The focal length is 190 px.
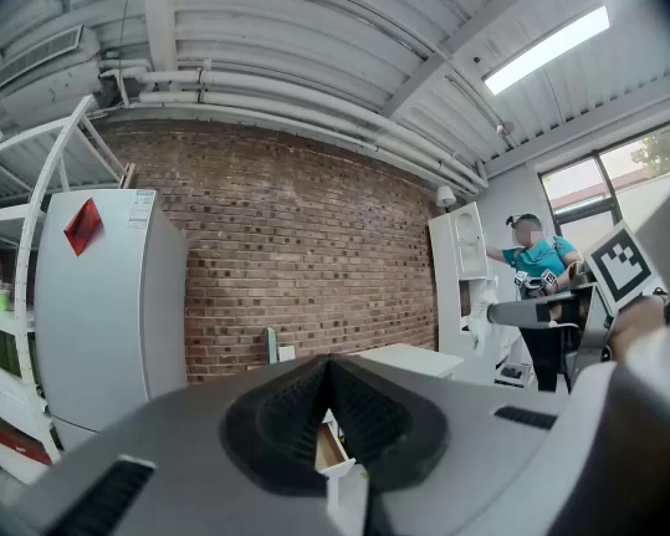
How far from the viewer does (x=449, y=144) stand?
6.351 ft

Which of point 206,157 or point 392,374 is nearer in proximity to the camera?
point 392,374

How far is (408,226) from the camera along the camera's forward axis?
1.79 metres

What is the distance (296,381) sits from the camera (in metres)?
0.08

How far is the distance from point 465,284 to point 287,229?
208.1 centimetres

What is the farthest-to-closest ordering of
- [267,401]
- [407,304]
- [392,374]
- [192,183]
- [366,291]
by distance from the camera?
[407,304]
[366,291]
[192,183]
[392,374]
[267,401]

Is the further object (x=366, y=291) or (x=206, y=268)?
(x=366, y=291)

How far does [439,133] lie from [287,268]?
2.27 metres

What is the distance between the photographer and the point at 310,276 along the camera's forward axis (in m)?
1.26

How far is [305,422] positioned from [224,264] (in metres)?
1.14

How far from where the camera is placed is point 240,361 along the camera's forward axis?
97.5 centimetres

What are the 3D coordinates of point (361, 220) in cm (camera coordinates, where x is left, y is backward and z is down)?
(-21.9, -152.5, -39.3)

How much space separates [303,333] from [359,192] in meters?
1.24

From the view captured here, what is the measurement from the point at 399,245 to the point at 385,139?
976 mm

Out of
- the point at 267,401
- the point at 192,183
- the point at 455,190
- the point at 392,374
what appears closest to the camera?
the point at 267,401

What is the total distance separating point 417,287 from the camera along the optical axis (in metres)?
1.73

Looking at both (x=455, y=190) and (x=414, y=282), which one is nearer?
(x=414, y=282)

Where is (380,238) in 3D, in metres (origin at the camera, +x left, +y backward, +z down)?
(-0.401, -1.599, -0.260)

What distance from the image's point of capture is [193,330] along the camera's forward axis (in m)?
0.88

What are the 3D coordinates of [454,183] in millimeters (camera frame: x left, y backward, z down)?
(-1607, -2163, -1126)

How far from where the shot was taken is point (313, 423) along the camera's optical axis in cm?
8.8

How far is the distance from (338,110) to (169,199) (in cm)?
130.0

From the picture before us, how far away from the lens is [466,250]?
151.1 cm
